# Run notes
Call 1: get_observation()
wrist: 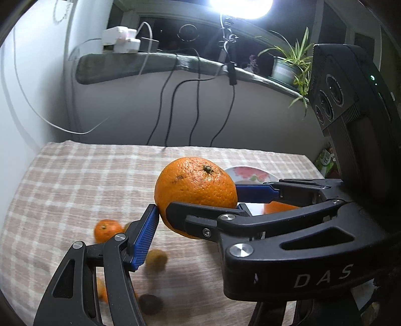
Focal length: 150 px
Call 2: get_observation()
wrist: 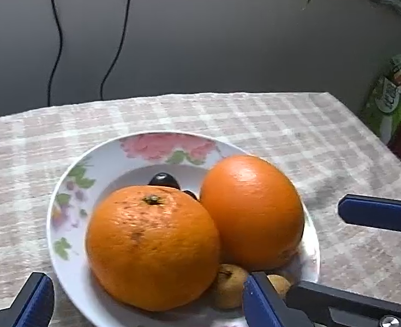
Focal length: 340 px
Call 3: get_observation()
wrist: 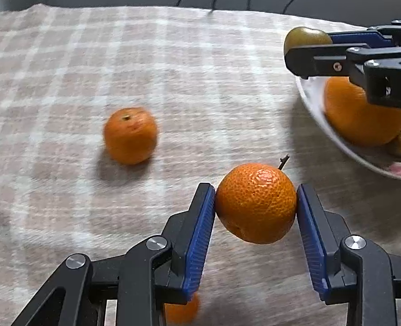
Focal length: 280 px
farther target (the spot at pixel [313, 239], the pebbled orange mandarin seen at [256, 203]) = pebbled orange mandarin seen at [256, 203]
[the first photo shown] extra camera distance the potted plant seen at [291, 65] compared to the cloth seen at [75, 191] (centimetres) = 21.7
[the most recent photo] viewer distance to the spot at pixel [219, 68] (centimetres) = 25.4
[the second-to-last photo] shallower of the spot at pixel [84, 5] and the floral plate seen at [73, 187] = floral plate seen at [73, 187]
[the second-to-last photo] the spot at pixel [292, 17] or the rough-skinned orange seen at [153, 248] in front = rough-skinned orange seen at [153, 248]
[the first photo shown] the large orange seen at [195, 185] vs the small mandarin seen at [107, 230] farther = small mandarin
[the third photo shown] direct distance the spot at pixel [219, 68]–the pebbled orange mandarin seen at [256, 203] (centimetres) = 18.1
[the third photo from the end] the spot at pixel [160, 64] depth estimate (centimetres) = 32.2
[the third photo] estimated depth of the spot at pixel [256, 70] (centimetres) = 25.9
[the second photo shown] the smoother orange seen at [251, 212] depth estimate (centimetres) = 18.7
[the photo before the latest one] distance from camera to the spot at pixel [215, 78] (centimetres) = 56.6
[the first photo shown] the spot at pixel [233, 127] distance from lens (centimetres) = 49.3
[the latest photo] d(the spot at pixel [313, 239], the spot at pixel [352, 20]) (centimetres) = 58.1
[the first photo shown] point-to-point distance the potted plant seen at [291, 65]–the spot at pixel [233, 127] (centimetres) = 35.3
